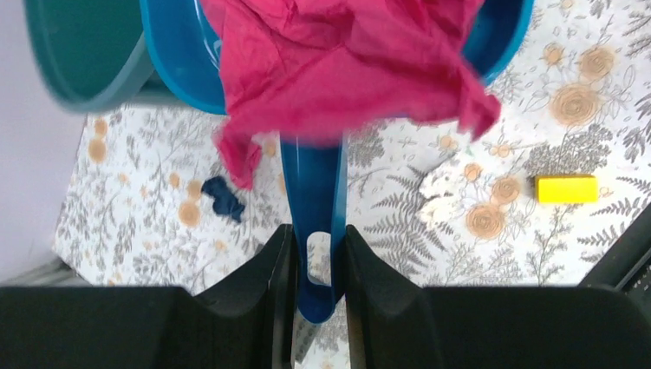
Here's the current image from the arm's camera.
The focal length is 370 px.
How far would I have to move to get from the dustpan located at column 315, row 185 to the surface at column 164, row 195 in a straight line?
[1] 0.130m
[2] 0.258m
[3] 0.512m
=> 3
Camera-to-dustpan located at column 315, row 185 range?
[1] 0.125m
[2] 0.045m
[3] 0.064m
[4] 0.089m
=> 1
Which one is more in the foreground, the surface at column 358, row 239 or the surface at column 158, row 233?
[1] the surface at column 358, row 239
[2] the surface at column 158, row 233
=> 1
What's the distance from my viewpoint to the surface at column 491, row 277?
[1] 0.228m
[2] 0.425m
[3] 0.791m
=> 2
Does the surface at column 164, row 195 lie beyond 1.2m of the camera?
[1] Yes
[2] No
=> 2
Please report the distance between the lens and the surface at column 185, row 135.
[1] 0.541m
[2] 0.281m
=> 1
